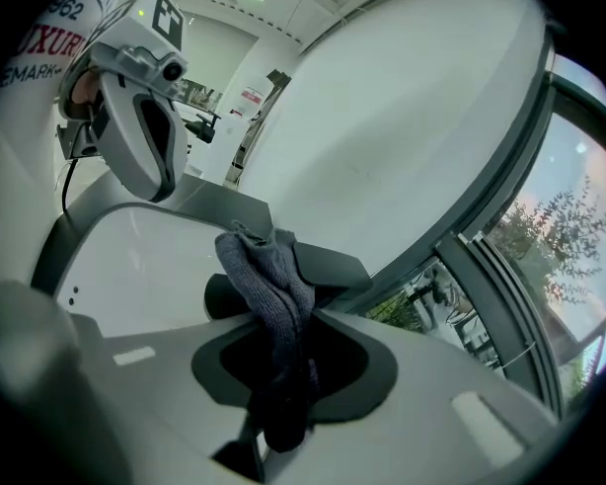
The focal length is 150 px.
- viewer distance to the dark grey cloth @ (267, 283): 0.09 m
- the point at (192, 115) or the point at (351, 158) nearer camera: the point at (351, 158)
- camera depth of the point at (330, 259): 0.14 m
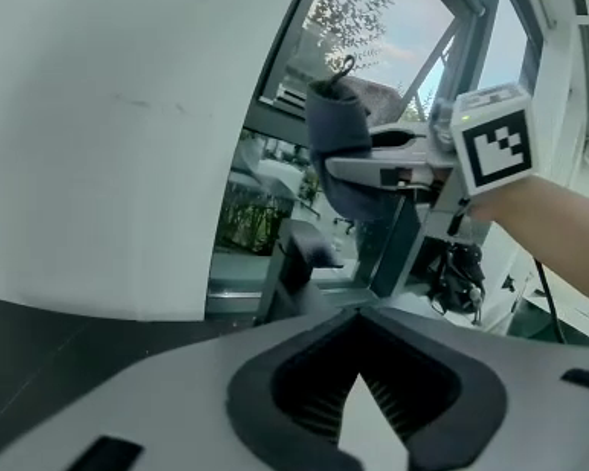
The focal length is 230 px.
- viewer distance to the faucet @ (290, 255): 0.26 m
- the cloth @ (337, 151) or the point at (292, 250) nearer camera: the cloth @ (337, 151)
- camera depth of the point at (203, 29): 0.20 m
